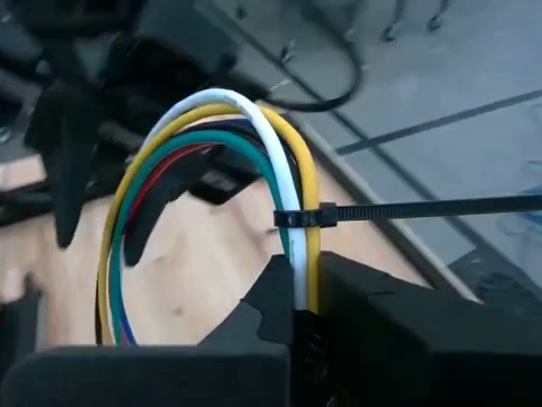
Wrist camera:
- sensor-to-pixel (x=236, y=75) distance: 0.23m
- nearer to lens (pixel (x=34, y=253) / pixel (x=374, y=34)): pixel (x=34, y=253)
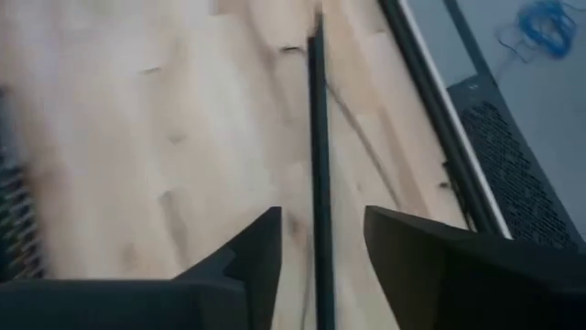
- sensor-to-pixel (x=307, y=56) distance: 0.40m
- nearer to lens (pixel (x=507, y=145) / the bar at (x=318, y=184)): the bar at (x=318, y=184)
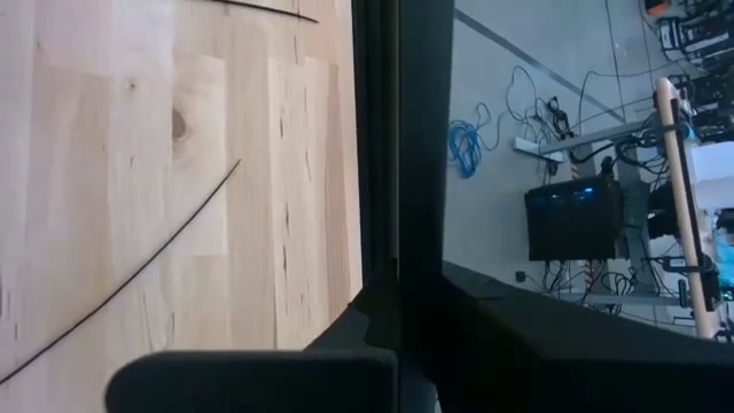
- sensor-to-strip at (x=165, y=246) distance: 0.29m
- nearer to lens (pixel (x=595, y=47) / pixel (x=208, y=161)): pixel (x=208, y=161)
